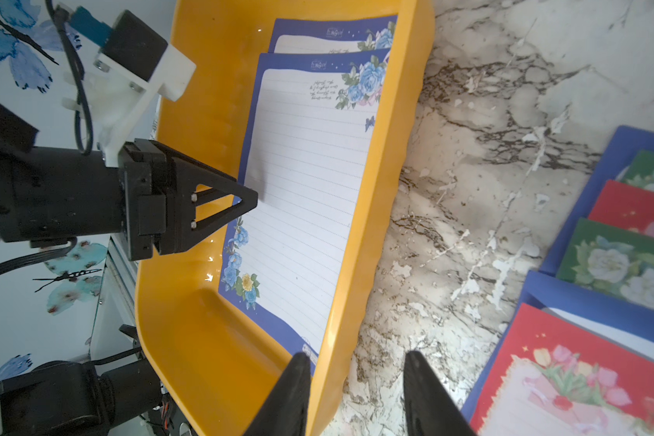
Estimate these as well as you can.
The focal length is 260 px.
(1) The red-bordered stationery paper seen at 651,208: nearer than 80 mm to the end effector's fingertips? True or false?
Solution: False
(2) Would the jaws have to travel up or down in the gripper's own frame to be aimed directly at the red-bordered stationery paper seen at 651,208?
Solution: Up
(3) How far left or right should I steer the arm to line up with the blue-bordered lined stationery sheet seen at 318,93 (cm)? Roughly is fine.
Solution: Left 3 cm
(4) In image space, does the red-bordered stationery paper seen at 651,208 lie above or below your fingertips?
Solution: Above
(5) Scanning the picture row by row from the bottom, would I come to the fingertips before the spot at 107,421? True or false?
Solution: False
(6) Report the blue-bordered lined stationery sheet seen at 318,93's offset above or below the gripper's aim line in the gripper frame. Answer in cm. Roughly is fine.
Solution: Up 8 cm
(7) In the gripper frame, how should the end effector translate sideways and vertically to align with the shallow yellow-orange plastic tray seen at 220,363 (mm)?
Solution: Left 129 mm, down 143 mm
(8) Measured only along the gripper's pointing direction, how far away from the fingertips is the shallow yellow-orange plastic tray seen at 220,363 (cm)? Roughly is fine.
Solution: 11 cm
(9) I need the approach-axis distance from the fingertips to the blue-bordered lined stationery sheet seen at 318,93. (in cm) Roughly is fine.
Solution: 19 cm
